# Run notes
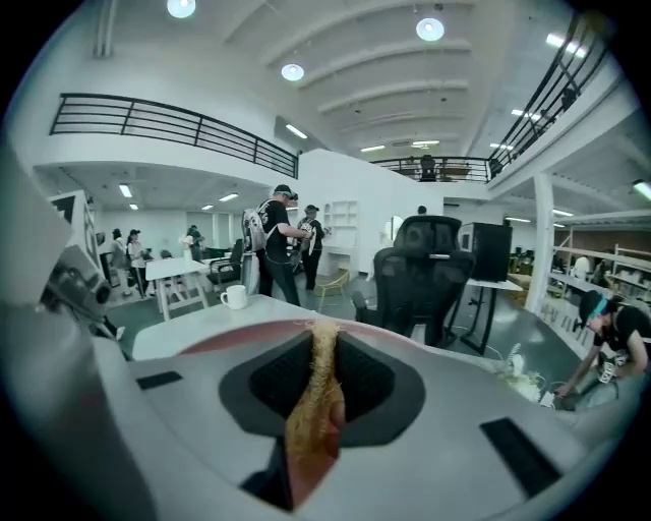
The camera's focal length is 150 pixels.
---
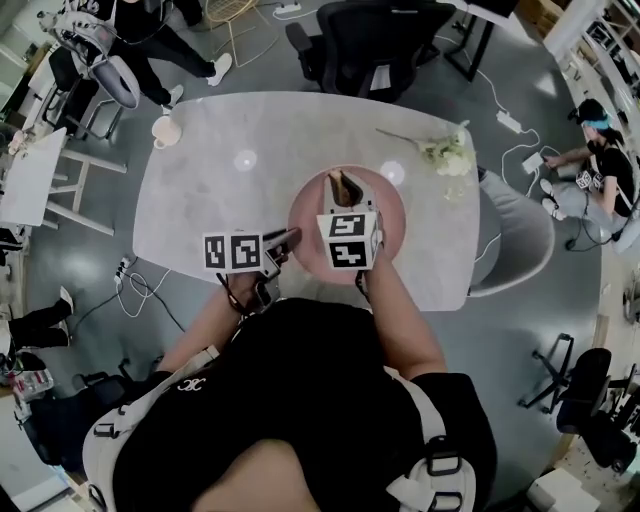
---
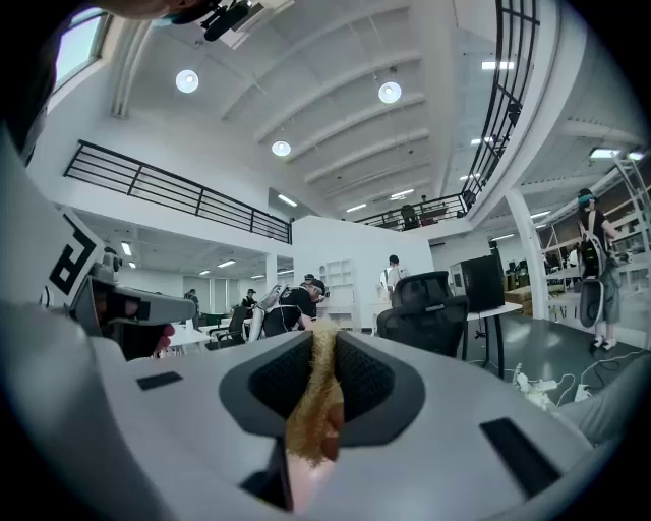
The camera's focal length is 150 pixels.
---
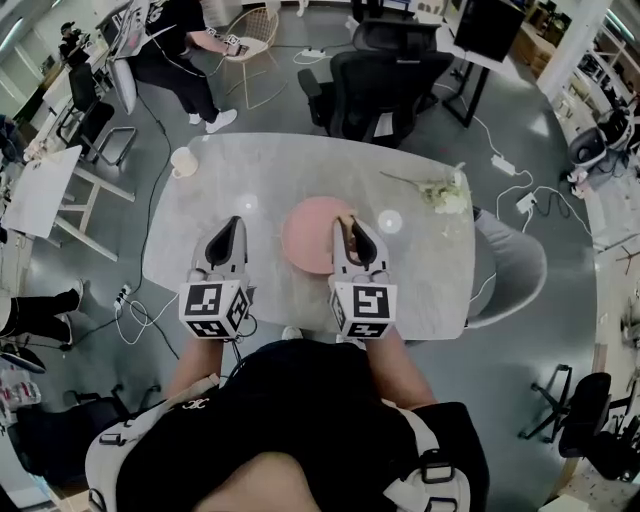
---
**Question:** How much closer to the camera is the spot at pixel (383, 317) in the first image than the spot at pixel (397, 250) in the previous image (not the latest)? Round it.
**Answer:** 9 feet

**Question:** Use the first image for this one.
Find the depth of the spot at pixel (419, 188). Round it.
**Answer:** roughly 9 feet

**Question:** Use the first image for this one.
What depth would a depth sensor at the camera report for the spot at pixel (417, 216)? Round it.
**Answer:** roughly 2 feet

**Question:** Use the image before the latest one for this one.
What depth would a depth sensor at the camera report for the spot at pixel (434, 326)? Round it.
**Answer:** roughly 2 feet

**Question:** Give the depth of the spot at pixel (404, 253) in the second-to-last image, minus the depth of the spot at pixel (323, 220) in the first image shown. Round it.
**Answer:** -2 feet

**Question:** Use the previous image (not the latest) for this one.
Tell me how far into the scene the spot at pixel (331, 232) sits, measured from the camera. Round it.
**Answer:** roughly 14 feet

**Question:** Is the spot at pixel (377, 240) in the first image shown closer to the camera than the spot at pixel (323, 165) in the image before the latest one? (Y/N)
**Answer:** Y

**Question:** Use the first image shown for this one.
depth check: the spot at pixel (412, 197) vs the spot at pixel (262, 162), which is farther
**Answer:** the spot at pixel (262, 162)

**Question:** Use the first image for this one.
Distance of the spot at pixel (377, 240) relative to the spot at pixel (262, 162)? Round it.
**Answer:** roughly 12 feet

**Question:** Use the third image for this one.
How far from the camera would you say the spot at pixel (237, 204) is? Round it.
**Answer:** roughly 12 feet

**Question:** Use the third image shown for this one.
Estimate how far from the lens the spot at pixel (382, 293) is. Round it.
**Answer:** roughly 11 feet

